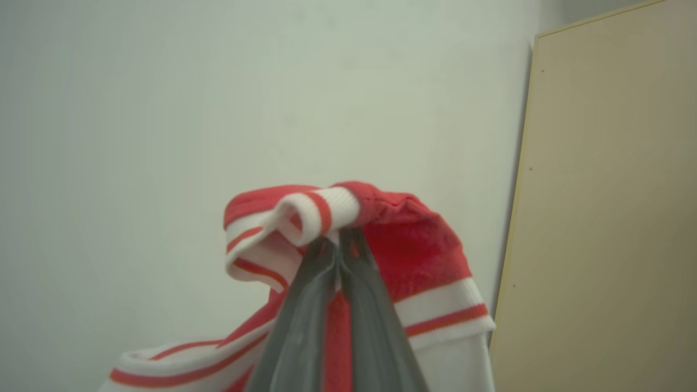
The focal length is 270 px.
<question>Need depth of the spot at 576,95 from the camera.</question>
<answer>about 63.6 cm</answer>
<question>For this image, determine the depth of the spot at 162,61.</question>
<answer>about 31.3 cm</answer>
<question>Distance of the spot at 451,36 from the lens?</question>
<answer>about 57.4 cm</answer>
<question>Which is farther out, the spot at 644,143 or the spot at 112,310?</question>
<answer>the spot at 644,143</answer>
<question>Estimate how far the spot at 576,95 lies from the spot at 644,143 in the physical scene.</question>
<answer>about 18.4 cm</answer>
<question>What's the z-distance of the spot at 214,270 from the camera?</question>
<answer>about 38.7 cm</answer>
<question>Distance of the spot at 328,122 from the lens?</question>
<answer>about 43.7 cm</answer>
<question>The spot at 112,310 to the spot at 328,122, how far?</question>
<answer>about 38.8 cm</answer>
